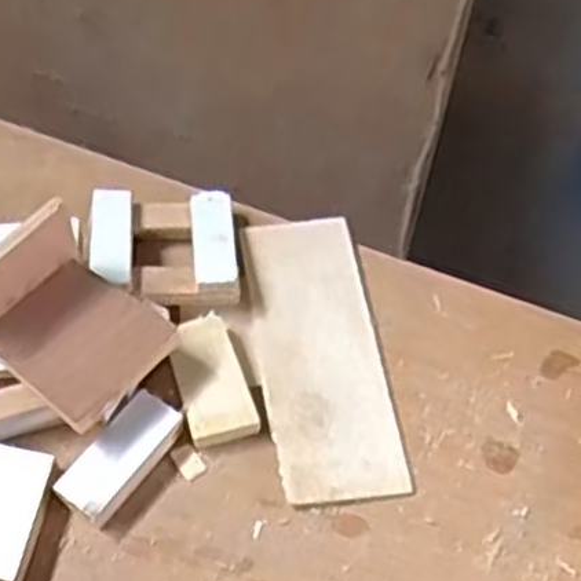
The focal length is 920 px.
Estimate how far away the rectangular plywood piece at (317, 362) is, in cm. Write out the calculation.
Edge pixels: (286, 223), (349, 503)
Actual size ≈ 17.4 cm
Apparent size = √((349 - 286)² + (503 - 223)²) = 287 px
Depth = focal length × actual size / apparent size = 920 × 17.4 / 287 = 55.8 cm
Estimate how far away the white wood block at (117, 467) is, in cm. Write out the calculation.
Edge pixels: (168, 404), (76, 510)
Actual size ≈ 7.9 cm
Apparent size = √((168 - 76)² + (510 - 404)²) = 140 px
Depth = focal length × actual size / apparent size = 920 × 7.9 / 140 = 51.9 cm
